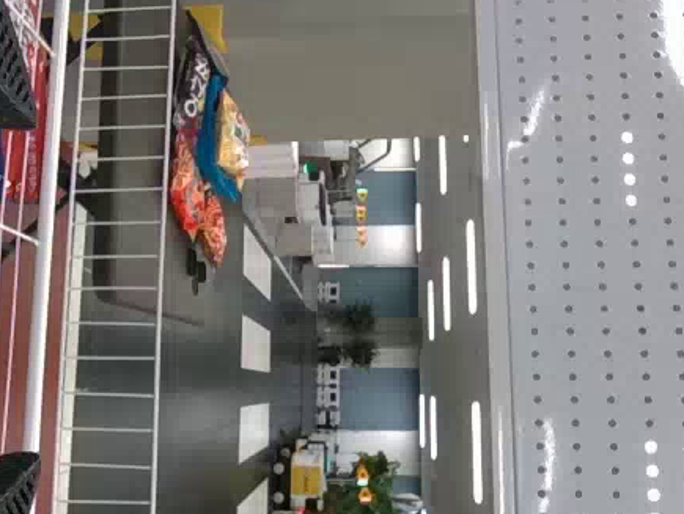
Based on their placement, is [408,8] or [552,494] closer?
[552,494]

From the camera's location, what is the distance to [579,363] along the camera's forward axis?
43.1 centimetres

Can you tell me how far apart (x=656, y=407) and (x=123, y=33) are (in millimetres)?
1062

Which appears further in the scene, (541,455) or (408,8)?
(408,8)

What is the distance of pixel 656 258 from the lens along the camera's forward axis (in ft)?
1.430

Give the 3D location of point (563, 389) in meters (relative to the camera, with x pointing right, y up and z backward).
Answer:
(0.149, -0.090, -0.429)

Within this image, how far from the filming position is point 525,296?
43.6cm

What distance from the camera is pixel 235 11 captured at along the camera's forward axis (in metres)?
1.749

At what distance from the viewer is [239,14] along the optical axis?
1754 millimetres

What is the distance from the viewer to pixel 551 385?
42.9cm

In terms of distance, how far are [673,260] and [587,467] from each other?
0.151 m

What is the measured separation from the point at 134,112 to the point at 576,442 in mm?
994

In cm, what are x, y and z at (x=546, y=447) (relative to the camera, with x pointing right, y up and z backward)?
(13.7, -12.9, -42.3)

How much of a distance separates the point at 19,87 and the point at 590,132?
396 mm

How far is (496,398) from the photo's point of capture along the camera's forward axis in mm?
422

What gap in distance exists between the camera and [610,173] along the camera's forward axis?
444mm

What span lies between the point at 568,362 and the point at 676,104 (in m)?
0.191

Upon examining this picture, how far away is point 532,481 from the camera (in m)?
0.416

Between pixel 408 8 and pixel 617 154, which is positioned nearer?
pixel 617 154

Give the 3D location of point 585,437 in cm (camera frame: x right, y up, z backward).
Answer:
(16.2, -12.2, -42.3)

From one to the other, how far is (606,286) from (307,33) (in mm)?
1519
